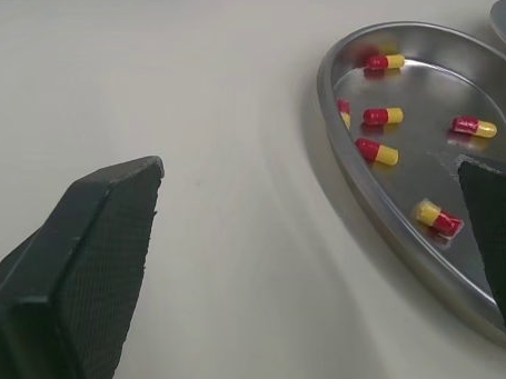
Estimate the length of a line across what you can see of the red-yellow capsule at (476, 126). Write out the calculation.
Physical size ~ 2.1 cm
Endpoints: (452, 122), (496, 130)
Apparent size = sqrt((496 - 452)**2 + (130 - 122)**2) = 45 px
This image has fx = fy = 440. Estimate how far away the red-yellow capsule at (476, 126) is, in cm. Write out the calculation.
Distance = focal length * physical size / apparent size = 440 * 2.1 / 45 = 20.5 cm
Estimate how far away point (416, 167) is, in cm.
19.3
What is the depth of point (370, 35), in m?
0.229
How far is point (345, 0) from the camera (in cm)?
29.1
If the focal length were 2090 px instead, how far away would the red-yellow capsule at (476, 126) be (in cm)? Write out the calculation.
Distance = focal length * physical size / apparent size = 2090 * 2.1 / 45 = 97.5 cm
